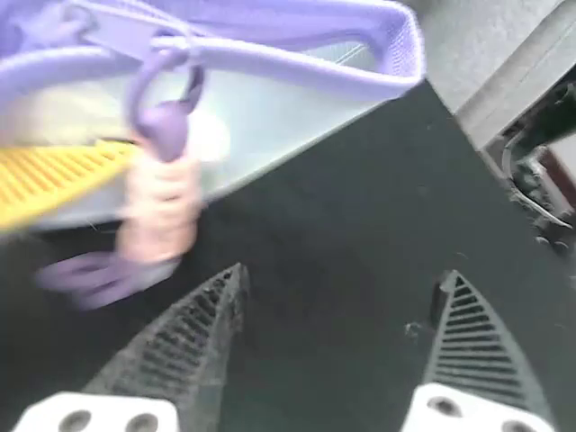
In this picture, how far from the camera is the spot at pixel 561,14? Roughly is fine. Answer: 0.39 m
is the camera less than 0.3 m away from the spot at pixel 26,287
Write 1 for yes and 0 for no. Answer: 1
